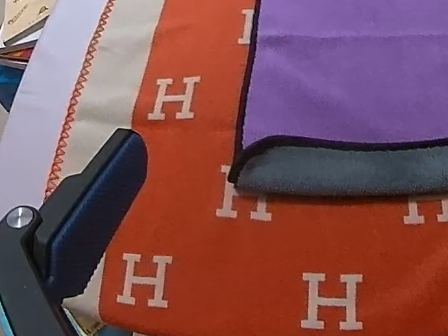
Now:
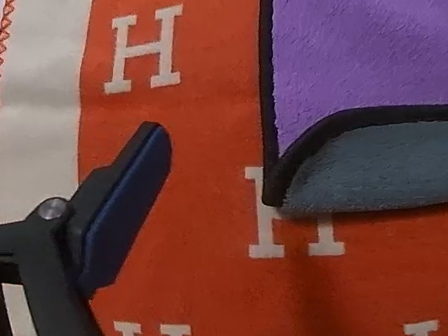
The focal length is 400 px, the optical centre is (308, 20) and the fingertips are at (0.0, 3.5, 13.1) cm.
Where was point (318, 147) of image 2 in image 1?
[258, 152]
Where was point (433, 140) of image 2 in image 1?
[328, 159]
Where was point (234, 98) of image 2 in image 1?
[222, 128]
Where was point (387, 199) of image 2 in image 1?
[297, 189]
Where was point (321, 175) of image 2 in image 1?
[259, 168]
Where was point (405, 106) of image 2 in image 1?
[312, 138]
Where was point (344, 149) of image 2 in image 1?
[274, 156]
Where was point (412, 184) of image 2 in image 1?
[311, 181]
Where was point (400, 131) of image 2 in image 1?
[308, 151]
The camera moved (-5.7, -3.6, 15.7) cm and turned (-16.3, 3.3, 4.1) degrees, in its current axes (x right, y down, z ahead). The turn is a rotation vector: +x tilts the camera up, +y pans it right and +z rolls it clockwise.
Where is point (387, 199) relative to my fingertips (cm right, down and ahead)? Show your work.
In image 1: (297, 189)
Lens distortion: noticeable, but triangulation still works here
Without the rotation = (297, 189) rotated by (16.3, -3.3, -4.1) degrees = (283, 68)
Shift in y = 68 − 199 = -131 px
Pixels from centre = 68 − 20 = 48 px
Depth = (focal length × move down − pixels from centre × move ahead) ÷ shift = (400 × (-3.6) − 48 × 15.7) ÷ (-131) = (-1440 − 753.6) ÷ (-131) = -2193.6 ÷ (-131) = 16.7 cm
Right of the camera ≈ 3.6 cm
Down from the camera ≈ 8.1 cm
Offset = (right, down, depth) − fingertips = (3.6, 8.1, 16.7) − (0.0, 3.5, 13.1) = (3.6, 4.6, 3.6) cm
Between the fingers? no
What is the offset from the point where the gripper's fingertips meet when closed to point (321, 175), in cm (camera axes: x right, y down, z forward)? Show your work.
In image 1: (259, 168)
Lens distortion: small
Without the rotation = (259, 168) rotated by (16.3, -3.3, -4.1) degrees = (245, 52)
Shift in y = 52 − 175 = -123 px
Pixels from centre = 52 − 20 = 32 px
Depth = (focal length × move down − pixels from centre × move ahead) ÷ shift = (400 × (-3.6) − 32 × 15.7) ÷ (-123) = (-1440 − 502.4) ÷ (-123) = -1942.4 ÷ (-123) = 15.8 cm
Right of the camera ≈ 0.5 cm
Down from the camera ≈ 6.4 cm
Offset = (right, down, depth) − fingertips = (0.5, 6.4, 15.8) − (0.0, 3.5, 13.1) = (0.5, 2.9, 2.7) cm
Between the fingers? no
